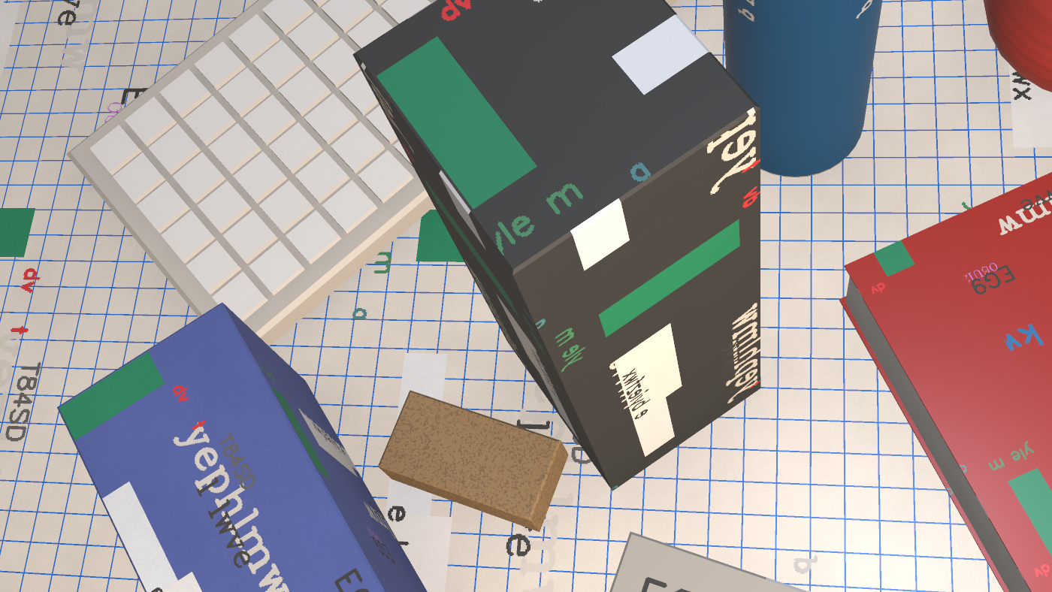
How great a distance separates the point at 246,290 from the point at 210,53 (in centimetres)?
11.5

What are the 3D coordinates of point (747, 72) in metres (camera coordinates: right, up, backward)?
(0.077, 0.078, -0.454)

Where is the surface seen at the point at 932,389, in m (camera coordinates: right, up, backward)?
(0.138, -0.032, -0.440)

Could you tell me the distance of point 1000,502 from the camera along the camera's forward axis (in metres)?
0.423

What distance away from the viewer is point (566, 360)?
0.347 metres

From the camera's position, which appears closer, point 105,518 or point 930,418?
point 930,418

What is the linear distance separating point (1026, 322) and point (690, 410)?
0.386ft

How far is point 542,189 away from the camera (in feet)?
0.959

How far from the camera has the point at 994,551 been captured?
440 mm

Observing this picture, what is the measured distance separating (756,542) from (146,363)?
22.1 centimetres

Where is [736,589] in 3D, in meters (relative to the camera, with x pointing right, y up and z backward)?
(0.063, -0.088, -0.388)

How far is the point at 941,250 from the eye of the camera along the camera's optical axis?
45.8 centimetres

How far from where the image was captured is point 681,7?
55.1cm

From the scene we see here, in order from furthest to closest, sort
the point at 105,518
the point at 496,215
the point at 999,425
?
the point at 105,518, the point at 999,425, the point at 496,215

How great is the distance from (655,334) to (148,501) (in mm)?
172

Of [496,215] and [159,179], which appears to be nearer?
[496,215]

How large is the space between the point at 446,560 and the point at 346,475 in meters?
0.051

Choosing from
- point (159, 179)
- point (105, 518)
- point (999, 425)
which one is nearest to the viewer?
point (999, 425)

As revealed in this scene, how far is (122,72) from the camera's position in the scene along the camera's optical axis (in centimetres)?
58.8

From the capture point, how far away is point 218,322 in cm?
43.3

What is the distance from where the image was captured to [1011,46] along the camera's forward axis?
47.8cm

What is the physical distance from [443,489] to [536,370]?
6.2 cm
